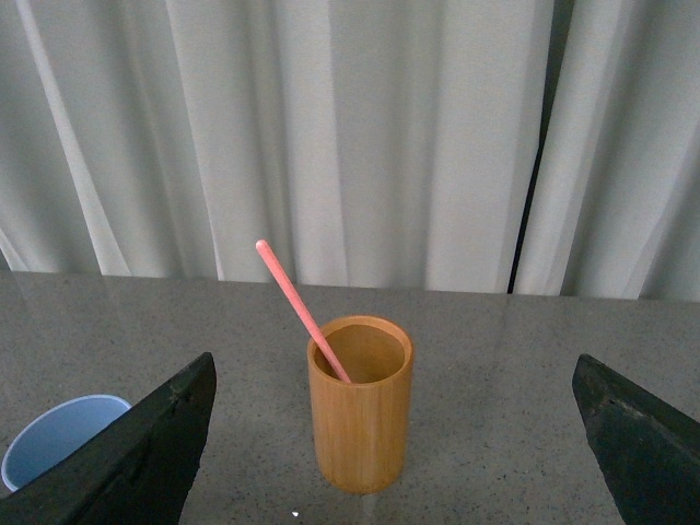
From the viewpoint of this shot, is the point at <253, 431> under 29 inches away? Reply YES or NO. YES
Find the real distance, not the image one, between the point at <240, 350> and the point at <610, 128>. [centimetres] 51.4 centimetres
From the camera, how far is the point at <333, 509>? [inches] 13.8 inches
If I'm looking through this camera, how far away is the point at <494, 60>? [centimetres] 46.1 centimetres
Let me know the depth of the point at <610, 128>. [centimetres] 51.2 centimetres
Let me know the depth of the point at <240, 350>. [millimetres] 520 millimetres
